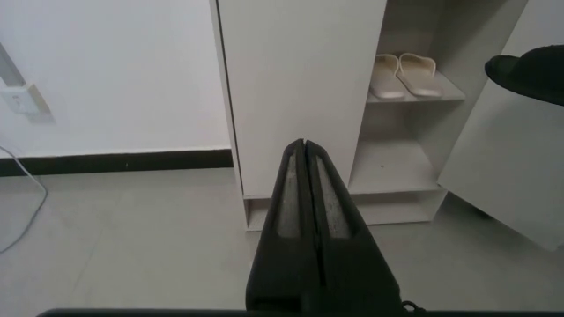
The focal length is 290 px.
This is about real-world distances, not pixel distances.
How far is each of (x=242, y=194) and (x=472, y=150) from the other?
0.420 meters

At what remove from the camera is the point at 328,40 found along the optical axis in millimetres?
376

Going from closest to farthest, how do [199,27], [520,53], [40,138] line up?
[520,53], [199,27], [40,138]

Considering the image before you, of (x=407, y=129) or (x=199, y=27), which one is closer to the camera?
(x=199, y=27)

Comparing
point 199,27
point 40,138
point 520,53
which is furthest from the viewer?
point 40,138

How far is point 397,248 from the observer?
2.061ft

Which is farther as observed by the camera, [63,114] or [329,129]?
[63,114]

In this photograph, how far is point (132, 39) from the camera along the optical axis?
1.924ft

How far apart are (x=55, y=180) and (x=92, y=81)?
335 mm

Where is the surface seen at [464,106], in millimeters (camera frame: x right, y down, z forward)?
(332, -102, 521)

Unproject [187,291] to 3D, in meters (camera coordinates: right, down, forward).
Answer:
(-0.180, 0.248, 0.563)

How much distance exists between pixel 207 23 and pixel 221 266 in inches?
19.30

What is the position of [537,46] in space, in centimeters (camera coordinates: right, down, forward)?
(34.3, -15.6, 38.9)

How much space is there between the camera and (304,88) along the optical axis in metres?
0.418

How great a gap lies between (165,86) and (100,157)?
285mm

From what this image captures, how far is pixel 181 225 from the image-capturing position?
0.673m

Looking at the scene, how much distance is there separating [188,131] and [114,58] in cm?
22.1

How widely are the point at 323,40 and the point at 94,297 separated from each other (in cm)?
61.0

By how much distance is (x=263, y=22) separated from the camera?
1.155 feet

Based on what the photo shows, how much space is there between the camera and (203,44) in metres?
0.601

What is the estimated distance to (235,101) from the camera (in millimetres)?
418

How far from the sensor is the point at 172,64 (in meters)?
0.624
